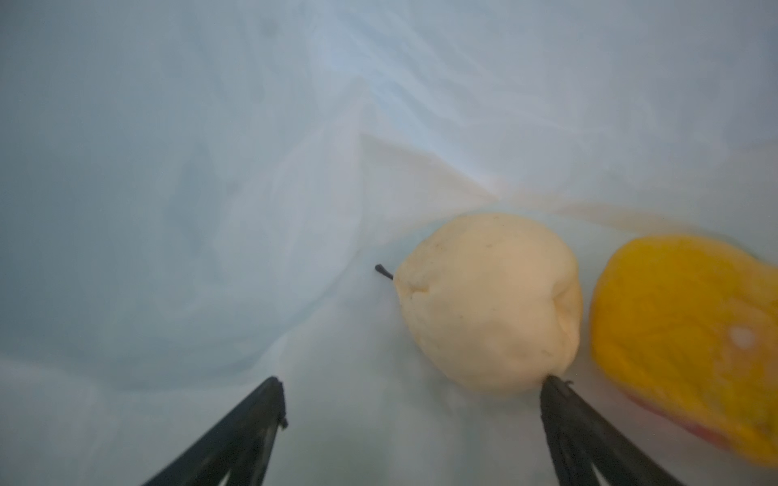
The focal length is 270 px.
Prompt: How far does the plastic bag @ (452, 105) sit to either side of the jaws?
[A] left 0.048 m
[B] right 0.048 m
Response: [B]

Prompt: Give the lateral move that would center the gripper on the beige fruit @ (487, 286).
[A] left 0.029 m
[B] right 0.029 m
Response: [B]

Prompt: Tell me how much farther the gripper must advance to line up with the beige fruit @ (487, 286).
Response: 0.017 m

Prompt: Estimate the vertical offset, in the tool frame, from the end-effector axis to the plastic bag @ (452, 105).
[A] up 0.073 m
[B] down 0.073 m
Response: [A]

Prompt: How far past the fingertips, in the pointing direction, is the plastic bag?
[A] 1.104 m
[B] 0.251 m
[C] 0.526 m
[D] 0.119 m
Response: [B]

